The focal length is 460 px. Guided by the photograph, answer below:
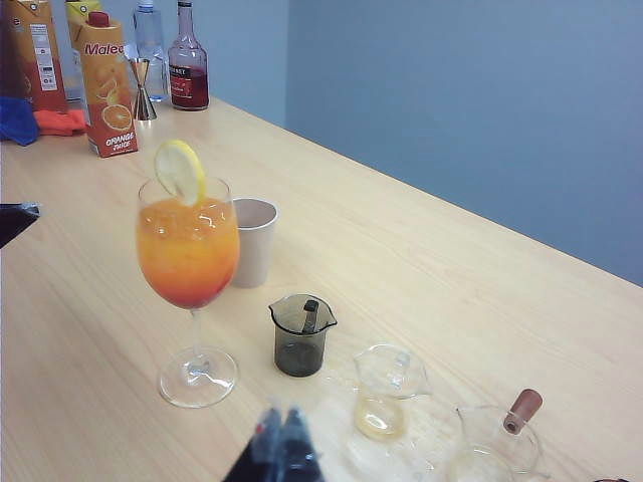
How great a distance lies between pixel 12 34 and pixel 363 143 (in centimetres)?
166.1

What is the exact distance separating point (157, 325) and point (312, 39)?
7.380 feet

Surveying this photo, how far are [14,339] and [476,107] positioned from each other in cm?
170.0

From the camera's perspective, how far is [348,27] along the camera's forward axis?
219.4 centimetres

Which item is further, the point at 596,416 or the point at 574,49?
the point at 574,49

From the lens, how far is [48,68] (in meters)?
0.97

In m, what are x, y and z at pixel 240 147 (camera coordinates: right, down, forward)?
(-0.182, -0.194, 0.960)

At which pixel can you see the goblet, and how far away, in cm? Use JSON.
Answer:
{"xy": [188, 251], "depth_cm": 33.1}

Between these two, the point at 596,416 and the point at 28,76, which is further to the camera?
the point at 28,76

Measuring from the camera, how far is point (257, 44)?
98.15 inches

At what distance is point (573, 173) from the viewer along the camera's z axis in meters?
1.56

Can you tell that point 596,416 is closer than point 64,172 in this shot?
Yes

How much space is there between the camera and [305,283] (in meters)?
0.58

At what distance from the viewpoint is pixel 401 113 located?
82.24 inches

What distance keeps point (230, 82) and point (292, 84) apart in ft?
1.27

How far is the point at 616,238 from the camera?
1.52m

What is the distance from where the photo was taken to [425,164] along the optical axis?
6.758 ft

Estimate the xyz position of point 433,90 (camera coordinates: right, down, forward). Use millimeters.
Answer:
(442, -618, 1905)
